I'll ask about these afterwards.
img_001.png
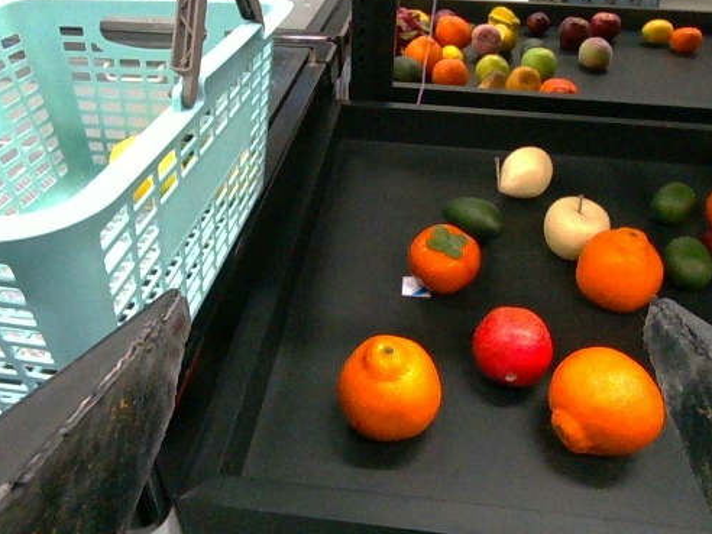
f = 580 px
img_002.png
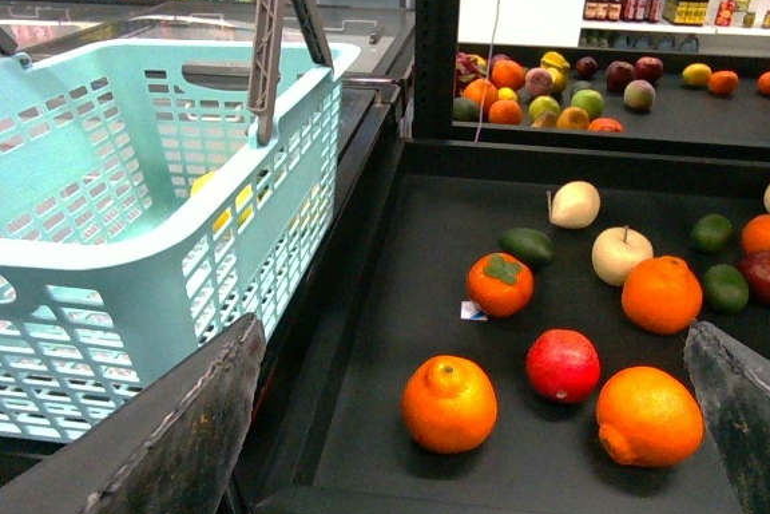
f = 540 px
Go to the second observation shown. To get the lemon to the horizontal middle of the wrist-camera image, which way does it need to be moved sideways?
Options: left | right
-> left
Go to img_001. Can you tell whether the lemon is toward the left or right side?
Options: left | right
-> right
